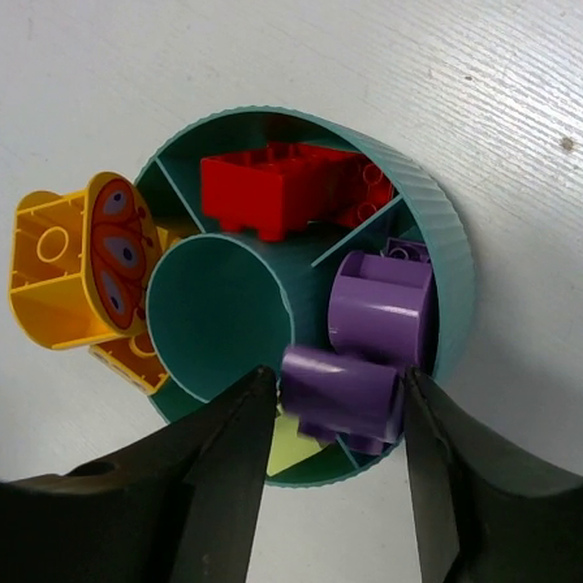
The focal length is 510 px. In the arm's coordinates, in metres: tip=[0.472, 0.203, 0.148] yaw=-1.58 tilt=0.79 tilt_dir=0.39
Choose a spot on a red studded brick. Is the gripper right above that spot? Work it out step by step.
Red studded brick: pixel (285, 190)
Spot straight below the gripper: (346, 371)
Error right in the image ≈ -0.026 m
Error up in the image ≈ 0.055 m
Image right, in the arm's axes = (cos(yaw), sin(yaw)) = (cos(-1.58), sin(-1.58)) = (-0.009, -1.000)
Image up, in the arm's axes = (-sin(yaw), cos(yaw)) = (1.000, -0.009)
Move = error right × image right + error up × image up = -0.026 × (-0.009, -1.000) + 0.055 × (1.000, -0.009) = (0.055, 0.026) m
Target = tip + move = (0.472, 0.203) + (0.055, 0.026) = (0.527, 0.229) m
Length of the move = √(0.055² + 0.026²) = 0.061 m
Lined up (within 0.02 m)? 0.061 ≥ 0.02, so no
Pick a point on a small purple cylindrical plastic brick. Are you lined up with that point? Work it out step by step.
Small purple cylindrical plastic brick: pixel (335, 405)
Spot straight below the gripper: (346, 371)
Error right in the image ≈ -0.004 m
Error up in the image ≈ -0.011 m
Image right, in the arm's axes = (cos(yaw), sin(yaw)) = (cos(-1.58), sin(-1.58)) = (-0.009, -1.000)
Image up, in the arm's axes = (-sin(yaw), cos(yaw)) = (1.000, -0.009)
Move = error right × image right + error up × image up = -0.004 × (-0.009, -1.000) + (-0.011) × (1.000, -0.009) = (-0.011, 0.004) m
Target = tip + move = (0.472, 0.203) + (-0.011, 0.004) = (0.461, 0.207) m
Length of the move = √((-0.011)² + 0.004²) = 0.012 m
Lined up (within 0.02 m)? 0.012 < 0.02, so yes
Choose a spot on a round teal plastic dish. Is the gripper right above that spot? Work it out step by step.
Round teal plastic dish: pixel (449, 254)
Spot straight below the gripper: (346, 371)
Error right in the image ≈ 0.020 m
Error up in the image ≈ 0.034 m
Image right, in the arm's axes = (cos(yaw), sin(yaw)) = (cos(-1.58), sin(-1.58)) = (-0.009, -1.000)
Image up, in the arm's axes = (-sin(yaw), cos(yaw)) = (1.000, -0.009)
Move = error right × image right + error up × image up = 0.020 × (-0.009, -1.000) + 0.034 × (1.000, -0.009) = (0.034, -0.020) m
Target = tip + move = (0.472, 0.203) + (0.034, -0.020) = (0.506, 0.183) m
Length of the move = √(0.034² + (-0.020)²) = 0.039 m
Lined up (within 0.02 m)? 0.039 ≥ 0.02, so no
